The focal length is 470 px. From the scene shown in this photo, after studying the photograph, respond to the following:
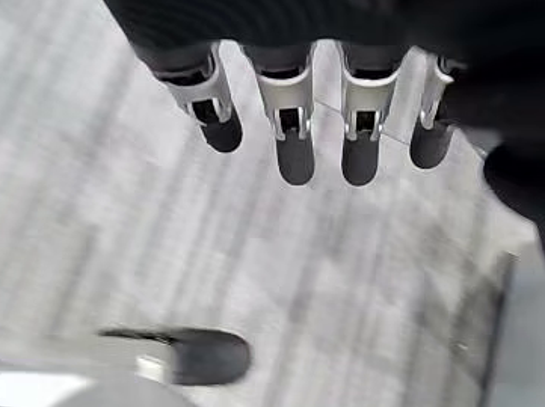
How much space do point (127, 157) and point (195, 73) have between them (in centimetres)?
50.3

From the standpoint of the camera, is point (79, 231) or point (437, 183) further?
point (437, 183)

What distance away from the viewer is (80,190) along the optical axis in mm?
588

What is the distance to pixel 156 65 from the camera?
12.3 cm

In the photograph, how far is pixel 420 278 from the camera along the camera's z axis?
673 mm

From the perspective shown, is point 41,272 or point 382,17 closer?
point 382,17

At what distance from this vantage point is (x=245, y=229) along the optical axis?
62.6 cm

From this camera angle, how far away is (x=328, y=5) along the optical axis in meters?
0.085

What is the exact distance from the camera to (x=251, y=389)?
58.5 cm

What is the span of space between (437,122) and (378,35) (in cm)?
6.3

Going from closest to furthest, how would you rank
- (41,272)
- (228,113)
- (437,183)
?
1. (228,113)
2. (41,272)
3. (437,183)

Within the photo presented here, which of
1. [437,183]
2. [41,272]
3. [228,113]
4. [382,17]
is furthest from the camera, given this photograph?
[437,183]

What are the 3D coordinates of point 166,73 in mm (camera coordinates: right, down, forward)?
(-26, -33, 130)

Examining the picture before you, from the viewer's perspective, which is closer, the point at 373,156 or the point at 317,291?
the point at 373,156

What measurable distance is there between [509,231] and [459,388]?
268 mm

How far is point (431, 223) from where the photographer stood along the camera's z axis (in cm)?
69.7

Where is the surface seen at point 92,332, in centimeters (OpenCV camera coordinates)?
(-19.9, 14.7, 55.5)

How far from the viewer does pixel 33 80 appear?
1.970ft

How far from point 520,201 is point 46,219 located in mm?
575

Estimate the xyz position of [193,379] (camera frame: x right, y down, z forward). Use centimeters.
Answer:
(-8.9, 20.3, 54.7)

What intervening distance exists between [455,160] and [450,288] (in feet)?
0.679

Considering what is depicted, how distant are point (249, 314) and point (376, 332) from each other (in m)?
0.182

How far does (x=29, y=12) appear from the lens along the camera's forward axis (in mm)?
619
